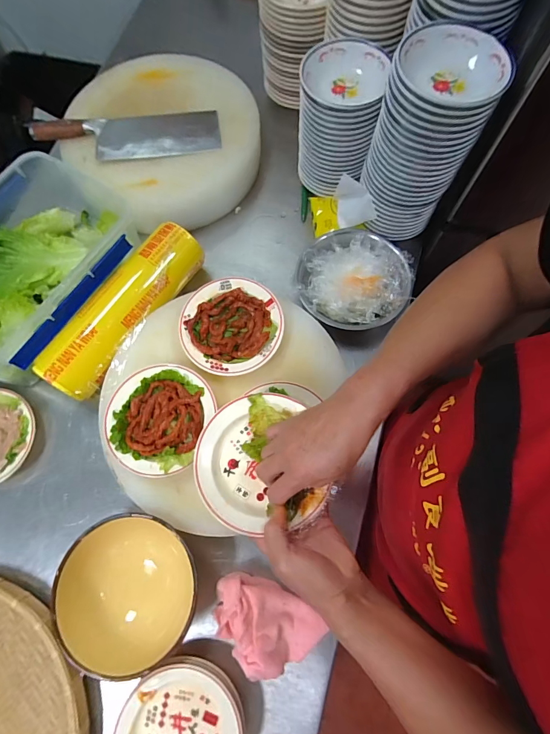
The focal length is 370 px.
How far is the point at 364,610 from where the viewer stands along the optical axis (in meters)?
0.334

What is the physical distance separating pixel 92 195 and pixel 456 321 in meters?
0.665

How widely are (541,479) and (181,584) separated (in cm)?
47.5

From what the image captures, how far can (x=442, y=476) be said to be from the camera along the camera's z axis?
0.311m

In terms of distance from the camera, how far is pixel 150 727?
0.465 m

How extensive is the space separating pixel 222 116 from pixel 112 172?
0.253 metres

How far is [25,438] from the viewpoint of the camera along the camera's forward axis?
579 mm

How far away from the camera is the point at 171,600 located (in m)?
0.500

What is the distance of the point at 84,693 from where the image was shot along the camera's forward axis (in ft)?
1.575

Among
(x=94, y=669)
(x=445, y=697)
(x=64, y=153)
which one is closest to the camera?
(x=445, y=697)

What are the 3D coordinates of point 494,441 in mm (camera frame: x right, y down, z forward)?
(153, 52, 258)

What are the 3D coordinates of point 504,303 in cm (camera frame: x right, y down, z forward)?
(20.7, -5.7, 33.4)

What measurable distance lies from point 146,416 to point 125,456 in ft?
0.195

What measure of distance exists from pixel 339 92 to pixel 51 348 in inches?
23.70

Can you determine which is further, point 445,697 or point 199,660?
point 199,660

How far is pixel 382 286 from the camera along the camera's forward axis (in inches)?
23.48

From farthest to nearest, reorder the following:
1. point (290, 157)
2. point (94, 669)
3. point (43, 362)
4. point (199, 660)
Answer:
point (290, 157) > point (43, 362) > point (199, 660) > point (94, 669)

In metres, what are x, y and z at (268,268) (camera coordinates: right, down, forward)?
(-0.012, -0.190, 0.714)

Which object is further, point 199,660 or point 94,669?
point 199,660

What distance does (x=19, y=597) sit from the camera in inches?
20.03

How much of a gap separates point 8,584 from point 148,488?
238mm

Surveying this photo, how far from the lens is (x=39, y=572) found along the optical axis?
54.3cm

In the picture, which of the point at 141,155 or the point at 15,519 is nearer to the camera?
the point at 15,519
